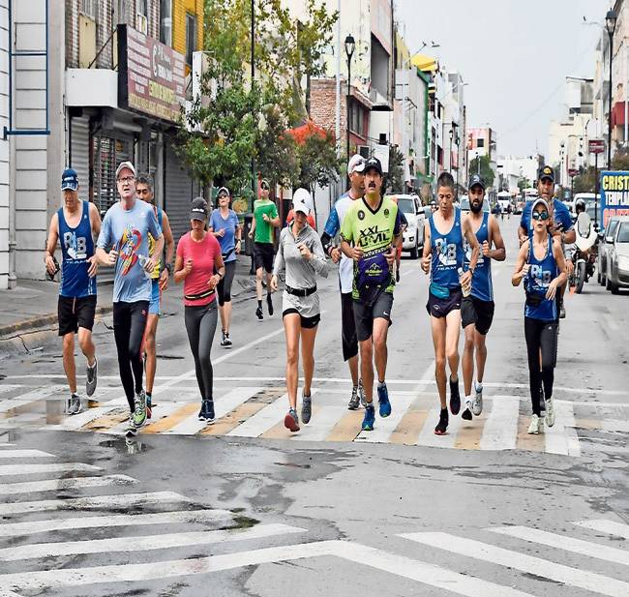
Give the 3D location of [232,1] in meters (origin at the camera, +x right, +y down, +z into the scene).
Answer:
(-2.83, -10.28, 46.16)

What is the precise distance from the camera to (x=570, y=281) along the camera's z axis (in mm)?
27922

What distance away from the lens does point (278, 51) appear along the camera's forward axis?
156 ft

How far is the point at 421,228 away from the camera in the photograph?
160ft

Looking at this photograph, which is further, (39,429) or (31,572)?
(39,429)

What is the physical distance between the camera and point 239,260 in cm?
4012

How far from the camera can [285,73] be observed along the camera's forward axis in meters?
46.8

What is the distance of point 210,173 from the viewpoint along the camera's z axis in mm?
34344

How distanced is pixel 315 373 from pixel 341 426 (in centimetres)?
368

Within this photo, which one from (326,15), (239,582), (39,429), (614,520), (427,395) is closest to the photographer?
(239,582)

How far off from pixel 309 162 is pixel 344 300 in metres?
35.1

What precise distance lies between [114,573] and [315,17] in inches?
1618

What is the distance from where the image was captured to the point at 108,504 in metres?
8.03

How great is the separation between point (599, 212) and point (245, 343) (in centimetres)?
3293

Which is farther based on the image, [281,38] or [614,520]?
[281,38]

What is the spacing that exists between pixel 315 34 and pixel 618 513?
38620 mm

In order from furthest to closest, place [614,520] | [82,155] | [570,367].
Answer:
[82,155]
[570,367]
[614,520]

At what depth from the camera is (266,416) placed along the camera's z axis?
1170cm

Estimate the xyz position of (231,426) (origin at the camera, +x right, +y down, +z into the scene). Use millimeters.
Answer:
(-692, 1069, 11156)

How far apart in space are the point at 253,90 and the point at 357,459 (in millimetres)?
26888

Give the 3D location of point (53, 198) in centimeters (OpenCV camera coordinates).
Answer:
(-527, -201, 2695)

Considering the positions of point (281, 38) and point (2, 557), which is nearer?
point (2, 557)

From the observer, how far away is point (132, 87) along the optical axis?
28922 mm
